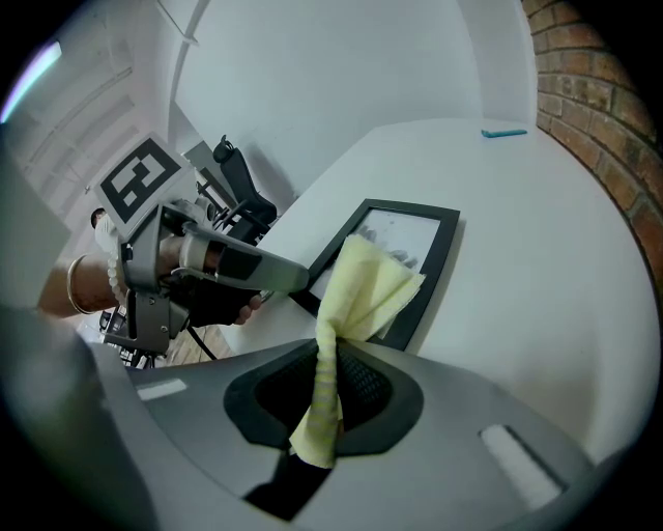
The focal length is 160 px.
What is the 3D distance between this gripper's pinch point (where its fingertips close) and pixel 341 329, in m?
0.016

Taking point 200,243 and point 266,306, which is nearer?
point 200,243

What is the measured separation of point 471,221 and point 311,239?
191 millimetres

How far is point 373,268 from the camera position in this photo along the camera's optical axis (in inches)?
4.87

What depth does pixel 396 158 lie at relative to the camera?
0.261m

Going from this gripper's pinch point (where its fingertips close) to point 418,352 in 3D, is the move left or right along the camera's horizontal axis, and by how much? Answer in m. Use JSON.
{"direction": "right", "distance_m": 0.065}

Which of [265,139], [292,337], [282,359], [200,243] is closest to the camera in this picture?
[282,359]

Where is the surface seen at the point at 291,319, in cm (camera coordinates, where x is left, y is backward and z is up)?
(3.9, -14.9, -5.8)

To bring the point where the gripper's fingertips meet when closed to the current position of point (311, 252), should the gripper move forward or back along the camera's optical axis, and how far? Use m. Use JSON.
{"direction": "forward", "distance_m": 0.088}

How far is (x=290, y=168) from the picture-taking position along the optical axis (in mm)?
1173

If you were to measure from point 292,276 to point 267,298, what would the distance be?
0.214 feet

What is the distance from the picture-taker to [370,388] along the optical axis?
2.50 inches

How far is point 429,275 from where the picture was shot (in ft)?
0.347

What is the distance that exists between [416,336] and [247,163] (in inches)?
75.59

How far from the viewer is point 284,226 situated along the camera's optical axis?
0.883 ft

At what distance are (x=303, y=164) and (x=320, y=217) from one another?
3.624 ft

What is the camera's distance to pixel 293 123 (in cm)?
80.8

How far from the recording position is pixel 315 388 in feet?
0.282

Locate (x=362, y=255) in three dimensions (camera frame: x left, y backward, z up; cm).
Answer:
(-2.6, -12.6, 0.5)

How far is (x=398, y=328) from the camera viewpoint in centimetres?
9.8

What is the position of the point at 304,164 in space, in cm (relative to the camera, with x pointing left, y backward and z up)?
(20.2, -107.4, 75.0)

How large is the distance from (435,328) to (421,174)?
0.217 meters

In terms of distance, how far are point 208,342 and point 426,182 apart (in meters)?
2.044

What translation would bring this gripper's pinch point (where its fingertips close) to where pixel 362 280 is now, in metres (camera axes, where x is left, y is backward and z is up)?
(-0.032, -0.013, 0.039)

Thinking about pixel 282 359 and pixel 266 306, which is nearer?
pixel 282 359

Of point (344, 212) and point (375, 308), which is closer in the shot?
point (375, 308)

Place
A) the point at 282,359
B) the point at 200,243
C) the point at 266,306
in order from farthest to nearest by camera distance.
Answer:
1. the point at 266,306
2. the point at 200,243
3. the point at 282,359
